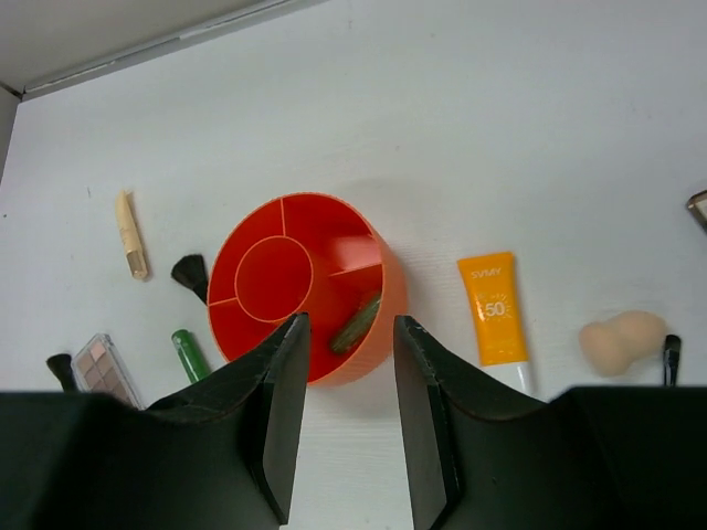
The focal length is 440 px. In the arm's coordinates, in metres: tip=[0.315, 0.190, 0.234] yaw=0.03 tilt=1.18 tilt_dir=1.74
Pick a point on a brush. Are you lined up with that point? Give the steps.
Brush: at (190, 269)
Where the gripper would land, going straight down: (448, 366)
Error right in the image ≈ -0.262 m
Error up in the image ≈ 0.106 m
Image right, in the arm's axes = (cos(yaw), sin(yaw)) = (cos(0.03), sin(0.03)) = (1.000, 0.030)
Image up, in the arm's axes = (-sin(yaw), cos(yaw)) = (-0.030, 1.000)
Move = error right · image right + error up · image up = -0.262 · (1.000, 0.030) + 0.106 · (-0.030, 1.000) = (-0.265, 0.098) m
Goal = tip + move = (0.315, 0.190) + (-0.265, 0.098) = (0.050, 0.288) m
Distance to move = √((-0.265)² + 0.098²) = 0.283 m
Lined up (within 0.02 m)? 0.283 ≥ 0.02, so no
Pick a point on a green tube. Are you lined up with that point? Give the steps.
Green tube: at (194, 364)
Where the gripper would land, going straight down: (448, 366)
Error right in the image ≈ -0.247 m
Error up in the image ≈ 0.006 m
Image right, in the arm's axes = (cos(yaw), sin(yaw)) = (cos(0.03), sin(0.03)) = (1.000, 0.030)
Image up, in the arm's axes = (-sin(yaw), cos(yaw)) = (-0.030, 1.000)
Move = error right · image right + error up · image up = -0.247 · (1.000, 0.030) + 0.006 · (-0.030, 1.000) = (-0.247, -0.001) m
Goal = tip + move = (0.315, 0.190) + (-0.247, -0.001) = (0.068, 0.189) m
Distance to move = √((-0.247)² + (-0.001)²) = 0.247 m
Lined up (within 0.02 m)? 0.247 ≥ 0.02, so no
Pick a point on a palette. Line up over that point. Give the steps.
Palette: at (99, 370)
Where the gripper would land, going straight down: (448, 366)
Error right in the image ≈ -0.384 m
Error up in the image ≈ 0.005 m
Image right, in the arm's axes = (cos(yaw), sin(yaw)) = (cos(0.03), sin(0.03)) = (1.000, 0.030)
Image up, in the arm's axes = (-sin(yaw), cos(yaw)) = (-0.030, 1.000)
Move = error right · image right + error up · image up = -0.384 · (1.000, 0.030) + 0.005 · (-0.030, 1.000) = (-0.384, -0.007) m
Goal = tip + move = (0.315, 0.190) + (-0.384, -0.007) = (-0.069, 0.183) m
Distance to move = √((-0.384)² + (-0.007)²) = 0.384 m
Lined up before moving (within 0.02 m)? 0.384 ≥ 0.02, so no
